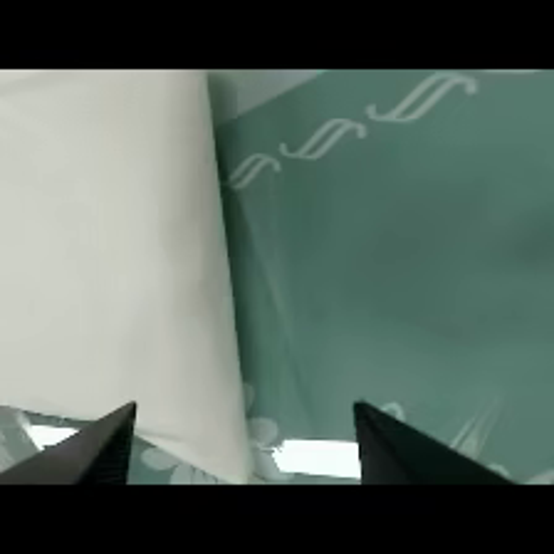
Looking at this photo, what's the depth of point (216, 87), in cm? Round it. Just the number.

21

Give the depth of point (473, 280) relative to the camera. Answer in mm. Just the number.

176

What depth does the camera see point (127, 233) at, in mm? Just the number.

244

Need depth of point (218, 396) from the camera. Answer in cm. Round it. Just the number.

25

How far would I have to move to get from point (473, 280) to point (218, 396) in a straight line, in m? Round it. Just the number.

0.12

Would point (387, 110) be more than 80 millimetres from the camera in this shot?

yes

